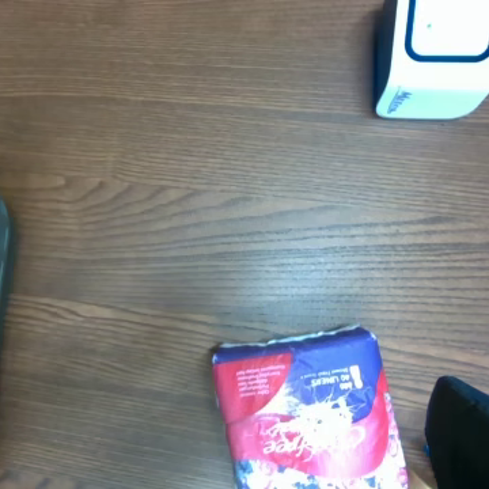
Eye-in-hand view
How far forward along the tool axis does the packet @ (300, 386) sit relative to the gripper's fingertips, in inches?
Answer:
7.5 inches
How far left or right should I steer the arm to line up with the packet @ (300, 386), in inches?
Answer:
right: 3.5 inches
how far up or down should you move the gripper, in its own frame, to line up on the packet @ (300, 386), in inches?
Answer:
down: 7.0 inches
